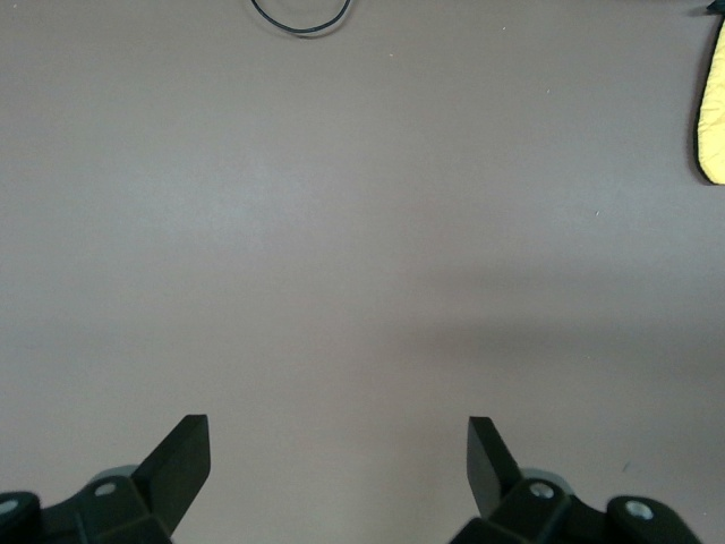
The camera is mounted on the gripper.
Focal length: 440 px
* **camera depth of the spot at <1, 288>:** 63 centimeters
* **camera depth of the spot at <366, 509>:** 65 centimeters
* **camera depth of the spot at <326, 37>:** 59 centimeters
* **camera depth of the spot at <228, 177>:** 61 centimeters
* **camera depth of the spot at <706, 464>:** 64 centimeters
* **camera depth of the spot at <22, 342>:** 64 centimeters
